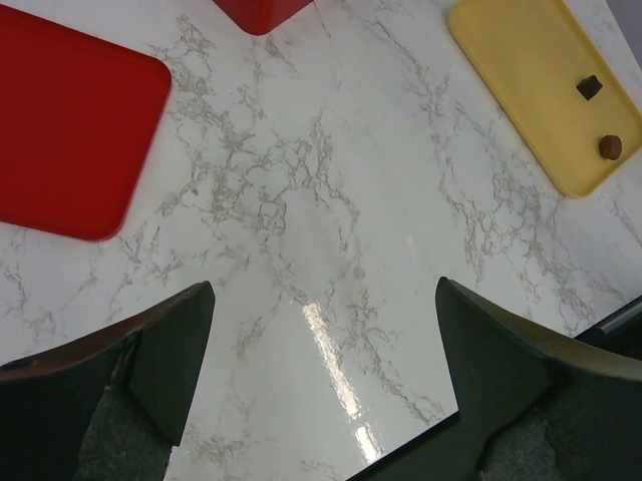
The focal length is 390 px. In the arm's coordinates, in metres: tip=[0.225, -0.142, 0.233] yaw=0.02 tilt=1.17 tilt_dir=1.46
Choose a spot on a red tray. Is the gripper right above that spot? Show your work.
Red tray: at (83, 97)
Where the gripper would land: (254, 327)
Error right in the image ~ -0.163 m
Error up in the image ~ 0.199 m
Image right, in the arm's axes = (cos(yaw), sin(yaw)) = (cos(0.02), sin(0.02)) = (1.000, 0.020)
Image up, in the arm's axes = (-sin(yaw), cos(yaw)) = (-0.020, 1.000)
Move = error right * image right + error up * image up = -0.163 * (1.000, 0.020) + 0.199 * (-0.020, 1.000) = (-0.167, 0.196) m
Goal = tip + move = (0.225, -0.142) + (-0.167, 0.196) = (0.058, 0.054) m
Distance to move = sqrt((-0.167)**2 + 0.196**2) = 0.257 m
Lined up (within 0.02 m)? 0.257 >= 0.02, so no
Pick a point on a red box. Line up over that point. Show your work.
Red box: at (257, 17)
Where the gripper would land: (254, 327)
Error right in the image ~ -0.015 m
Error up in the image ~ 0.303 m
Image right, in the arm's axes = (cos(yaw), sin(yaw)) = (cos(0.02), sin(0.02)) = (1.000, 0.020)
Image up, in the arm's axes = (-sin(yaw), cos(yaw)) = (-0.020, 1.000)
Move = error right * image right + error up * image up = -0.015 * (1.000, 0.020) + 0.303 * (-0.020, 1.000) = (-0.021, 0.303) m
Goal = tip + move = (0.225, -0.142) + (-0.021, 0.303) = (0.204, 0.161) m
Distance to move = sqrt((-0.021)**2 + 0.303**2) = 0.304 m
Lined up before the move (within 0.02 m)? 0.304 >= 0.02, so no
